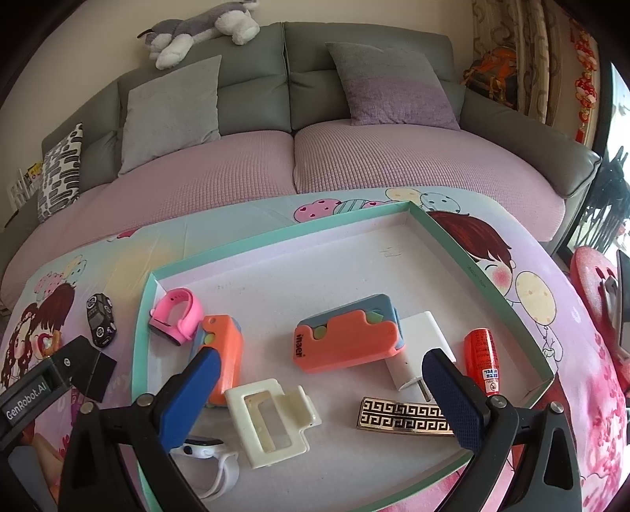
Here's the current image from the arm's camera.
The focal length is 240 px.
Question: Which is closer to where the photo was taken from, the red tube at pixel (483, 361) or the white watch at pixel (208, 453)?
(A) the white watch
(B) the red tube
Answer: A

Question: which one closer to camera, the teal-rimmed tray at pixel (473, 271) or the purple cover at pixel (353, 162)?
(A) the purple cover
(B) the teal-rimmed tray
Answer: B

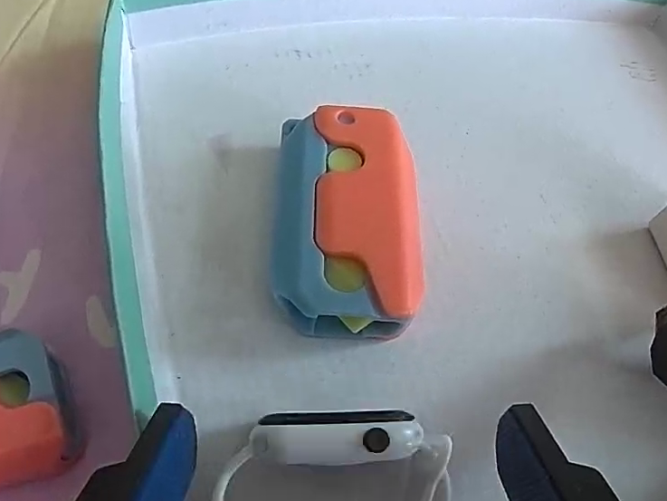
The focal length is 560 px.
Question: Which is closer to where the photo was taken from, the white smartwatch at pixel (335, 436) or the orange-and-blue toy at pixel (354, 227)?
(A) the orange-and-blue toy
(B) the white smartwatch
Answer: B

